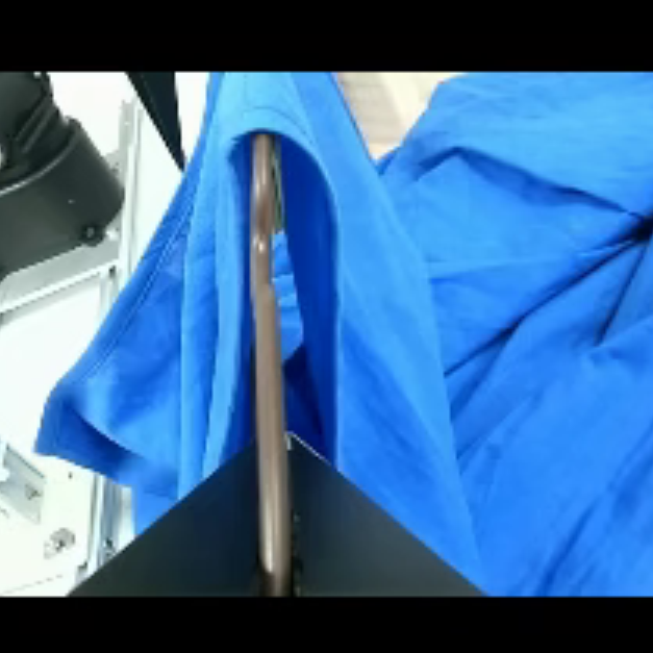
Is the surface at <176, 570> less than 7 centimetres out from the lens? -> No.
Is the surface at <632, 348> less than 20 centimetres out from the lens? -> No.
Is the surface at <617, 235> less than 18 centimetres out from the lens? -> No.
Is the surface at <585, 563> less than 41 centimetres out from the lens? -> Yes.
